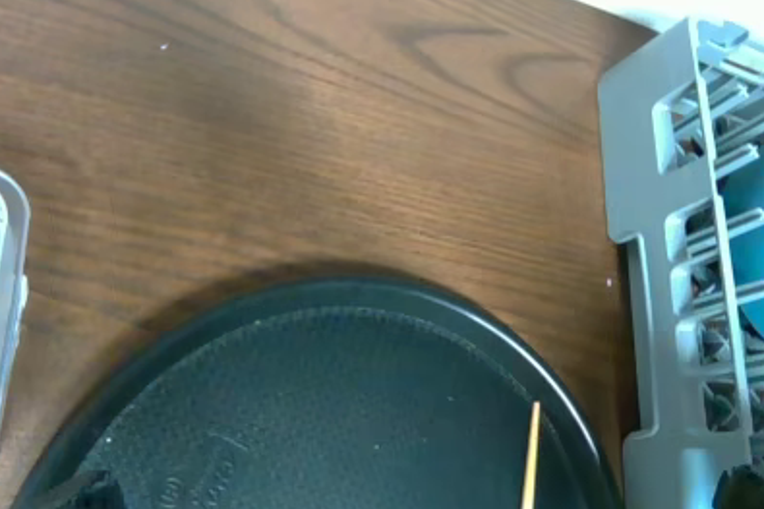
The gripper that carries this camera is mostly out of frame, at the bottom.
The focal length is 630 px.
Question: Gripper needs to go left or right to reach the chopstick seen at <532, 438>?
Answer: right

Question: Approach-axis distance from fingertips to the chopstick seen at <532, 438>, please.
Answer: 10.2 inches forward.

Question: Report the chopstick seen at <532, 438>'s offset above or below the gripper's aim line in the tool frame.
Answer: 8.3 inches down.

